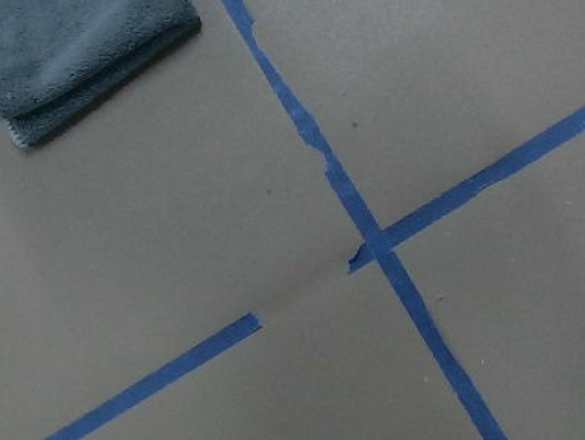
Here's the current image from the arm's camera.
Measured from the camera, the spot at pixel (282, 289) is 35.3 centimetres away.
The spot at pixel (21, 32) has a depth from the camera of 37.9 centimetres.
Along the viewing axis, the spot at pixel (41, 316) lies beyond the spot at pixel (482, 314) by 5.3 centimetres.
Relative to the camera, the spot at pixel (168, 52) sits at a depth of 37.6 centimetres.
